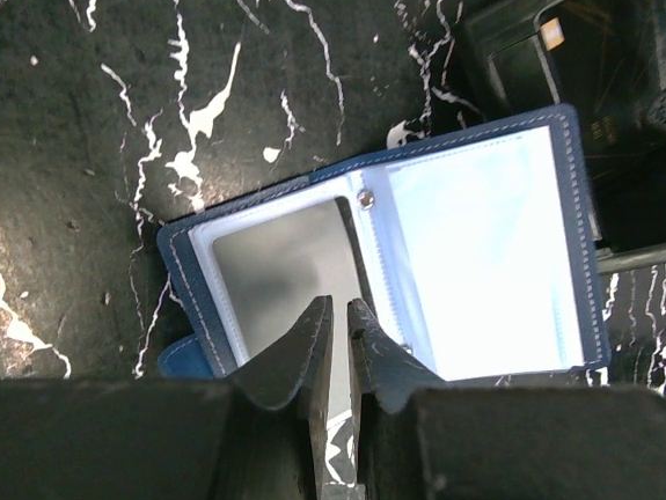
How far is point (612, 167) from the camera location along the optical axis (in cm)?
22.1

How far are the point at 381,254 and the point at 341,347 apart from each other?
41mm

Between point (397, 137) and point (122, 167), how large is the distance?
0.106m

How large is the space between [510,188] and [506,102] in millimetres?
35

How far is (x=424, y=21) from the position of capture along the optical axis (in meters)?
0.186

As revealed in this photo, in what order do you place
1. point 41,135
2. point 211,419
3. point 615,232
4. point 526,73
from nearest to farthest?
1. point 211,419
2. point 41,135
3. point 526,73
4. point 615,232

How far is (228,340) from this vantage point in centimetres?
16.1

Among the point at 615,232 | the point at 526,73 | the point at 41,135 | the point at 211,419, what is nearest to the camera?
the point at 211,419

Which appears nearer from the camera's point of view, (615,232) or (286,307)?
(286,307)

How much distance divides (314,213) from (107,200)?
6.9 cm

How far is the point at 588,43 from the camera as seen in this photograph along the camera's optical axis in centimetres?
20.0

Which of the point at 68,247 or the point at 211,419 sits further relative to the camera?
the point at 68,247

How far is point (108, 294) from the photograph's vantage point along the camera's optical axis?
0.498ft

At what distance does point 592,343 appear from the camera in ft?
0.560

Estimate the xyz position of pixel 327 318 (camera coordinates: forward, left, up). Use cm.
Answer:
(12.6, 0.1, -1.9)

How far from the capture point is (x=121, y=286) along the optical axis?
0.153 metres

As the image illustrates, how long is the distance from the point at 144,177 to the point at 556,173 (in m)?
0.141

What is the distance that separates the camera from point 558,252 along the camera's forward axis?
163 millimetres

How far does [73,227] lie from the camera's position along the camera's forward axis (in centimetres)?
14.5

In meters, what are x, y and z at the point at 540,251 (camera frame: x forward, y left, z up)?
(0.164, -0.076, -0.001)

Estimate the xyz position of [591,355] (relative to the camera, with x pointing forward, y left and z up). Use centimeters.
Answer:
(17.2, -10.1, -4.1)

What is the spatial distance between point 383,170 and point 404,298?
0.169 ft

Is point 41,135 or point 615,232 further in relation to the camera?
point 615,232
